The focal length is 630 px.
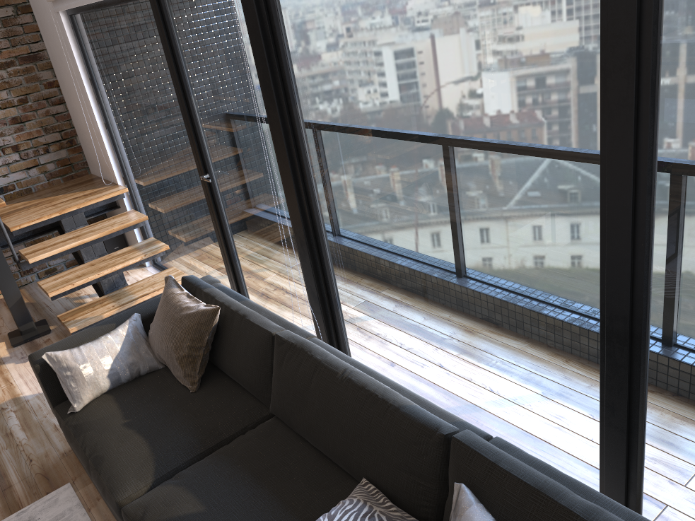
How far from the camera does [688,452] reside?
1817mm

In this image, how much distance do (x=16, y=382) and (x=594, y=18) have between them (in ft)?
12.6

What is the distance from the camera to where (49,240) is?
4.62m

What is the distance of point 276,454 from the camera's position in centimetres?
235

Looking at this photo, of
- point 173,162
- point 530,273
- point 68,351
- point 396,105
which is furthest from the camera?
point 173,162

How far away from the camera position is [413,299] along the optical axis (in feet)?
8.52

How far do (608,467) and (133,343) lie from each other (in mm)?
2127

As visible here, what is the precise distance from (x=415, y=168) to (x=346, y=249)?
0.69 m

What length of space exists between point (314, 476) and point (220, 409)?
0.65m

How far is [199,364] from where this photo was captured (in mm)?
2839

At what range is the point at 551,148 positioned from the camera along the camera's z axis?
1788 mm

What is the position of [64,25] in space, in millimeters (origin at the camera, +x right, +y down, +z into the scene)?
(-2033, -1692, 4535)

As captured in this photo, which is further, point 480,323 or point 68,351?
point 68,351

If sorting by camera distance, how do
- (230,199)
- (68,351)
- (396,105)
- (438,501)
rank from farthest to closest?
(230,199)
(68,351)
(396,105)
(438,501)

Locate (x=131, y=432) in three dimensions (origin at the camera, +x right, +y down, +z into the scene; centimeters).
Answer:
(-91, 72, 262)

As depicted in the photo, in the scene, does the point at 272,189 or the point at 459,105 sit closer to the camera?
the point at 459,105

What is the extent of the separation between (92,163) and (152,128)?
5.11ft

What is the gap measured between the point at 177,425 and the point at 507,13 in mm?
2001

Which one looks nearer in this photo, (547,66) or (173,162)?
(547,66)

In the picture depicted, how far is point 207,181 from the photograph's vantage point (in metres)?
3.64

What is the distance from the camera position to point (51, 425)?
344 cm

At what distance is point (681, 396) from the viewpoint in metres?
1.76

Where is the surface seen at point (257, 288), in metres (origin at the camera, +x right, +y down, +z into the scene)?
(-0.55, 0.17, 3.85)
